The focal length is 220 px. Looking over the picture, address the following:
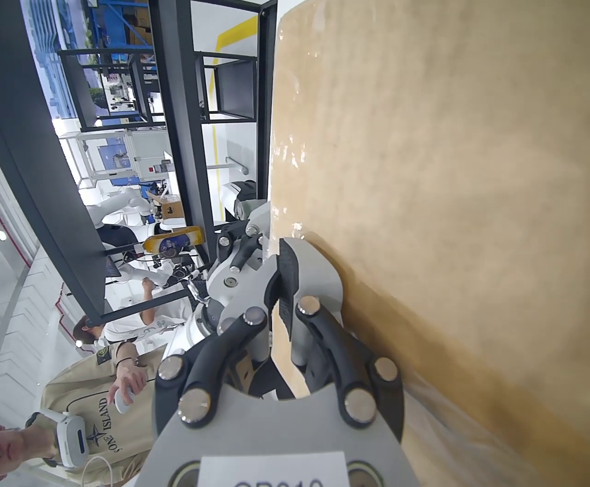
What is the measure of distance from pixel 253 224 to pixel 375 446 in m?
0.146

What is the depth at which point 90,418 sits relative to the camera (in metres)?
0.699

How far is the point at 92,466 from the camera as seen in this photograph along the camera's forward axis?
614 mm

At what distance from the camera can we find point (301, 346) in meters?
0.088

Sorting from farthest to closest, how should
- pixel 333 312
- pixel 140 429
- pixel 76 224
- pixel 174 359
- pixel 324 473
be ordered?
1. pixel 140 429
2. pixel 76 224
3. pixel 333 312
4. pixel 174 359
5. pixel 324 473

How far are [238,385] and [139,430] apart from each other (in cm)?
98.5

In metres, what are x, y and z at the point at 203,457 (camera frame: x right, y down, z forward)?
(-0.019, 0.048, 0.046)

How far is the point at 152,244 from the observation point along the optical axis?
25.74 inches

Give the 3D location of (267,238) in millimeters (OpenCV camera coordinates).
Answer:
(-19, 0, 178)

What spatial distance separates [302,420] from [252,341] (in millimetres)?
30

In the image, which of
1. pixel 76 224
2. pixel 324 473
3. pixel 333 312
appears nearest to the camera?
pixel 324 473

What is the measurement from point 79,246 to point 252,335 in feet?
2.293

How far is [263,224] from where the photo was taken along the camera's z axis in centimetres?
17.5

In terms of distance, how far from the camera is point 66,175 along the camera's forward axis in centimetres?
56.3

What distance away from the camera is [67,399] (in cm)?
72.8

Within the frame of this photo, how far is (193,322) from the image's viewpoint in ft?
0.736

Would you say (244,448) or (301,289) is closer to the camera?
(244,448)

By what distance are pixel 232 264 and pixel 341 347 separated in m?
0.125

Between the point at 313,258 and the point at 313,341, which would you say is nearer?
the point at 313,341

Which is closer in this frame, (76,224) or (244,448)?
(244,448)

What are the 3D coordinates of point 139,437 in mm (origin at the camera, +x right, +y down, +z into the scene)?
(-497, 656, 681)

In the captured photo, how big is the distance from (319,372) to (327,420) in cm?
2.4

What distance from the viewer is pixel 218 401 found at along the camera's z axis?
0.190 feet
